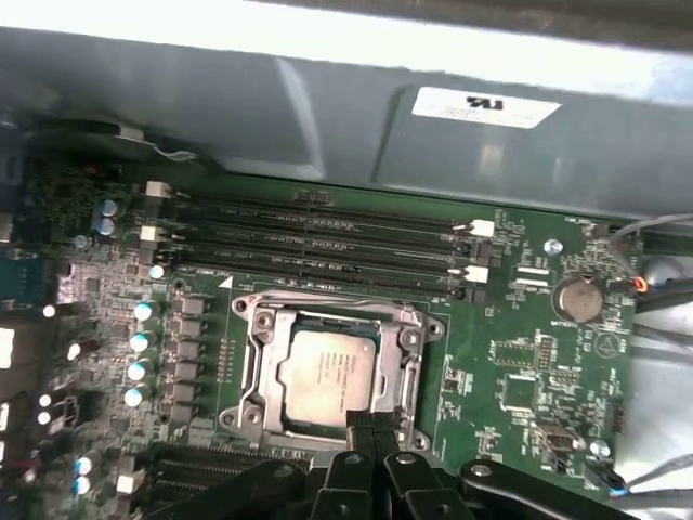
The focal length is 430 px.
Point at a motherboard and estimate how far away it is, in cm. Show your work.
Position in the image: (232, 311)
Opposite edges: (55, 342), (627, 342)
Span in the image = 627 − 55 = 572 px
Real span ≈ 28.3 cm
Depth = focal length × real span ÷ span in the image = 430 × 28.3 ÷ 572 = 21.3 cm
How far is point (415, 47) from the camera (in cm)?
6.0
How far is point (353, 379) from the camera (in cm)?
20.2
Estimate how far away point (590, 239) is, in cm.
20.8
